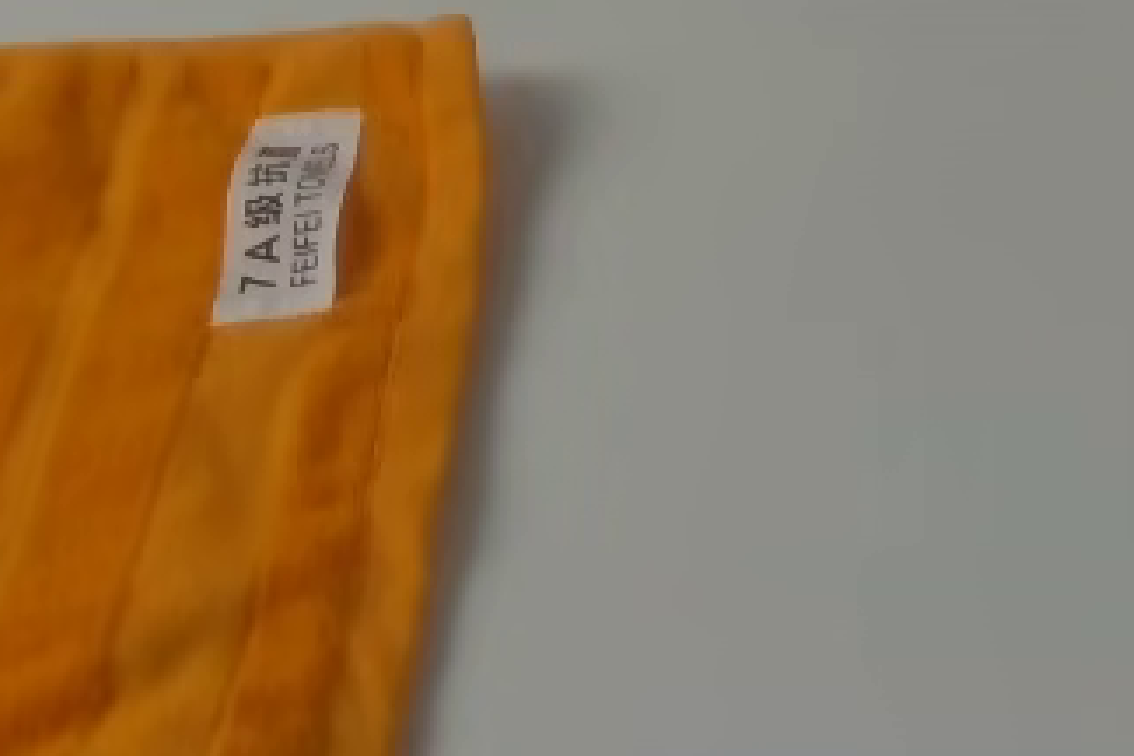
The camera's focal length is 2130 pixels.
- how wide the label @ column 285, row 215 is? Reply in plain English.
- Around 2.7 centimeters across.
